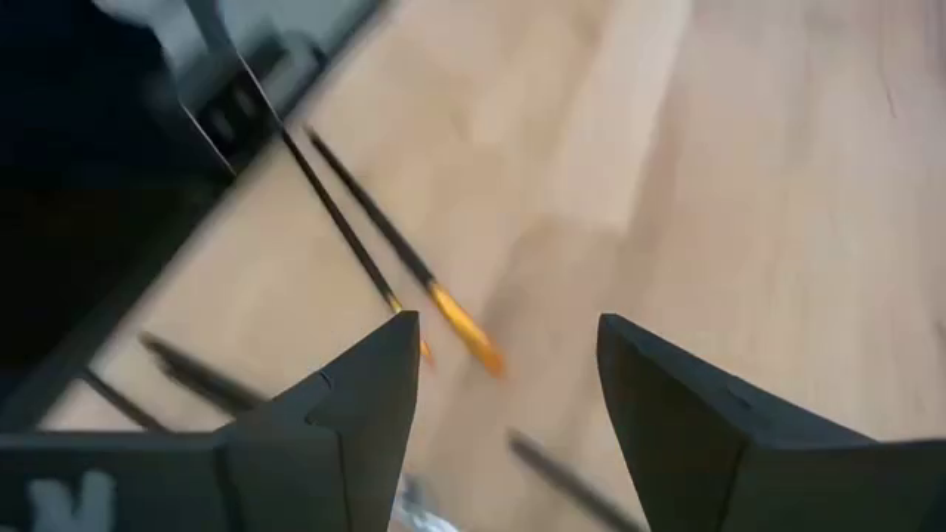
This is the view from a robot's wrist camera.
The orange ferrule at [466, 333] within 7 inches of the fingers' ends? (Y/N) Y
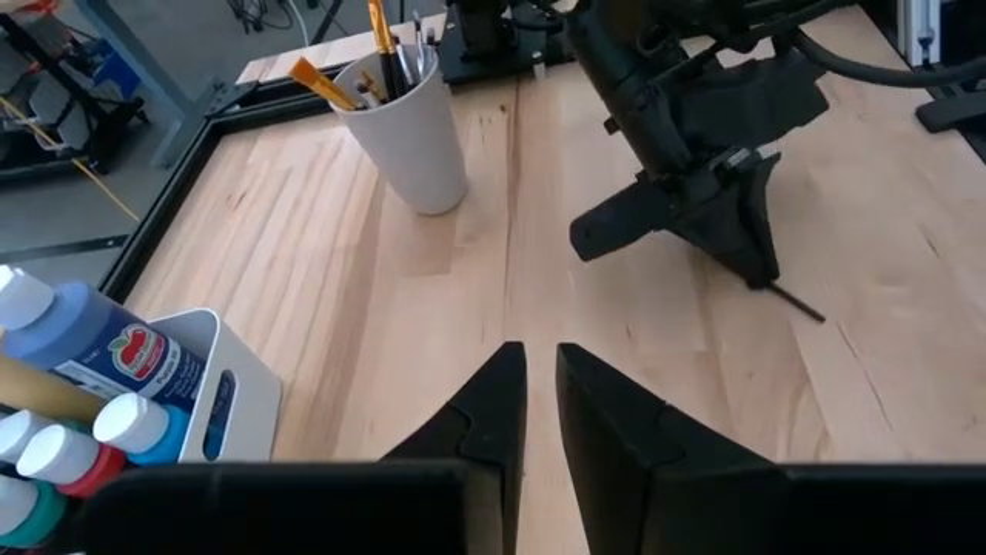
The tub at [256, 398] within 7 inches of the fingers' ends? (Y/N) N
